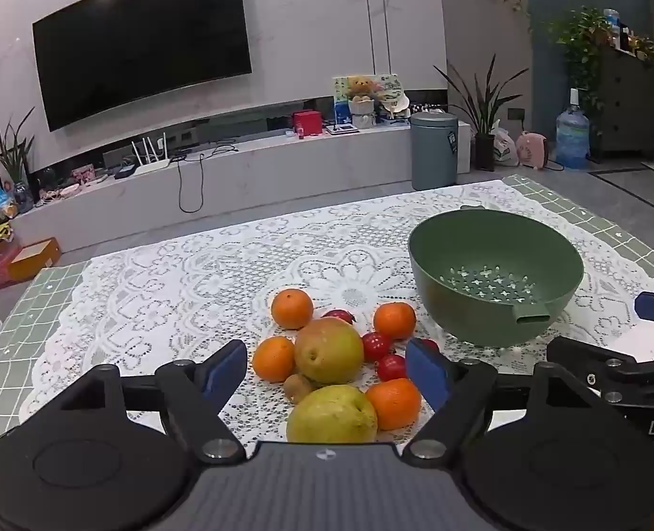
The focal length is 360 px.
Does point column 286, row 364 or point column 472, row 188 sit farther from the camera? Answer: Point column 472, row 188 is deeper.
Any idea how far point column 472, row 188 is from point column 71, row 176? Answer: roughly 2.18 m
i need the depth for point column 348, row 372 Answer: Looks like 0.30 m.
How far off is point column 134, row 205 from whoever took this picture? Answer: Somewhere near 1.65 m.
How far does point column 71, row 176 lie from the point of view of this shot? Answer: Maybe 1.72 m.
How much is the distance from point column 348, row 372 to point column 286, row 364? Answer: Somewhere around 0.06 m.
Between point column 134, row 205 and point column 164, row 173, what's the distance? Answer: Around 0.24 m, point to point.
